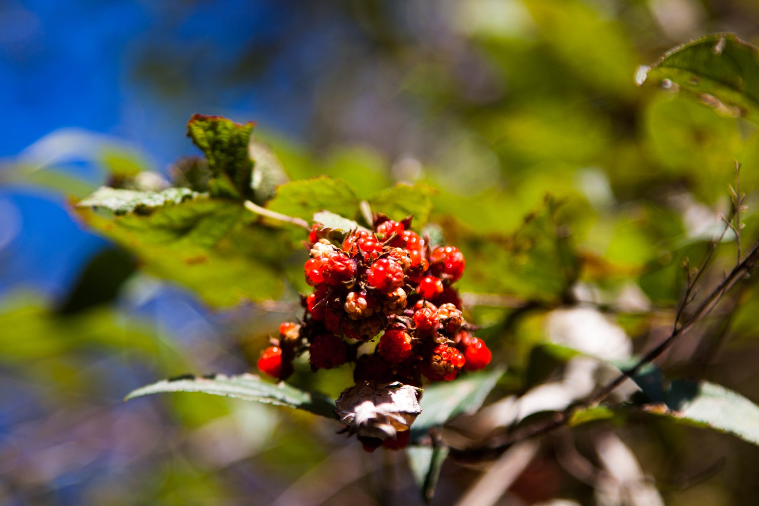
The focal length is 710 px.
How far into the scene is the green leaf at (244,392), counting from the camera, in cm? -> Estimated at 17.0 cm.
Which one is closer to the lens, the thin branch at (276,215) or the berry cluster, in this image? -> The berry cluster is in front.
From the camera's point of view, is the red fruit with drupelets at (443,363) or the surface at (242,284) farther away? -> The surface at (242,284) lies farther out.
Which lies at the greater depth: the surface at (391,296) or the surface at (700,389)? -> The surface at (700,389) lies farther out.
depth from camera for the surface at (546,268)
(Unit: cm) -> Around 23.4 cm.
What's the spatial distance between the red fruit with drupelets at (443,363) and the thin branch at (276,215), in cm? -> About 6.7 cm apart.
